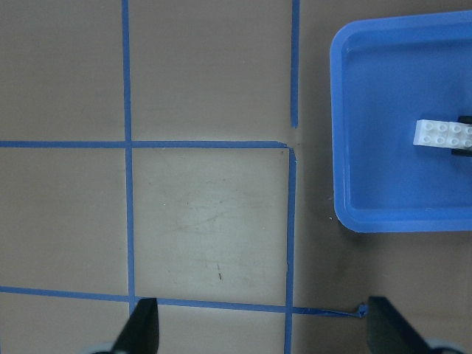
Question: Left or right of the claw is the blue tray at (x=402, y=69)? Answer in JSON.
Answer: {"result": "right"}

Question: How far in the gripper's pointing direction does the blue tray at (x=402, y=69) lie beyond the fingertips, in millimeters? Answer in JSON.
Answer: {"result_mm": 307}

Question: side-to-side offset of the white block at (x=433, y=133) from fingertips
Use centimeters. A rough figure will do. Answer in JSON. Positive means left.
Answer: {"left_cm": -23}

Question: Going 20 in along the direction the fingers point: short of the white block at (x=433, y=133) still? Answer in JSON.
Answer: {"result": false}

